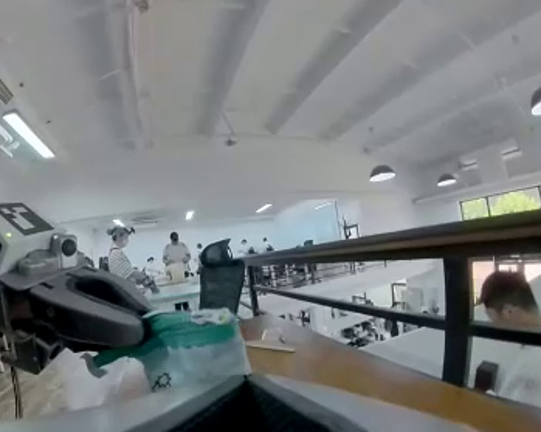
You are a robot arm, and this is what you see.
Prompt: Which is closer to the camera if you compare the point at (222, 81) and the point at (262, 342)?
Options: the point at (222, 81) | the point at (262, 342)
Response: the point at (262, 342)

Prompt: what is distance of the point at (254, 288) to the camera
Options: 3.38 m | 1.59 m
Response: 1.59 m

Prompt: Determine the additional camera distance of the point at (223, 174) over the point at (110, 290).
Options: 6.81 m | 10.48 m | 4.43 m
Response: 4.43 m

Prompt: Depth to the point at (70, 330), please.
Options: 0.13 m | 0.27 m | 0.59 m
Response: 0.13 m

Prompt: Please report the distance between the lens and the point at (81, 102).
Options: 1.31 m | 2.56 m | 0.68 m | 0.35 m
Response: 2.56 m

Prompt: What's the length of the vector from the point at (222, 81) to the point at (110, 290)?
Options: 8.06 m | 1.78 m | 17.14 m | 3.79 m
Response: 3.79 m

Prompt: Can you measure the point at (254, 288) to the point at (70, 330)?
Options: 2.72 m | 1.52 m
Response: 1.52 m

